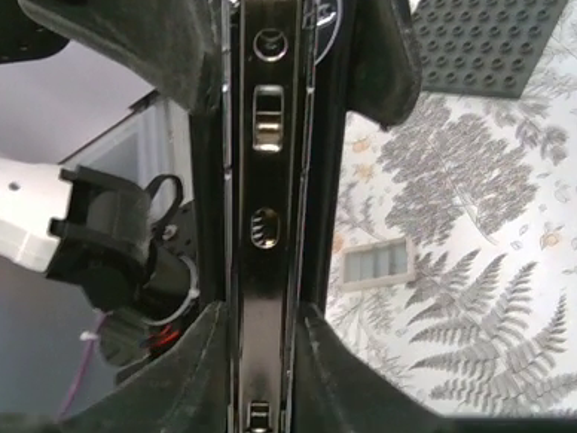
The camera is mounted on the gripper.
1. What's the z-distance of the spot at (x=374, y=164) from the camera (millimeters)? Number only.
482
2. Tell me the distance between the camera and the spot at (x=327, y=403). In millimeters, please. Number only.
82
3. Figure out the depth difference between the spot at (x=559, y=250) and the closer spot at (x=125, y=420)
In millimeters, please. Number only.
293
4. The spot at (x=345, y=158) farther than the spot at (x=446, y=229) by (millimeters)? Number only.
89
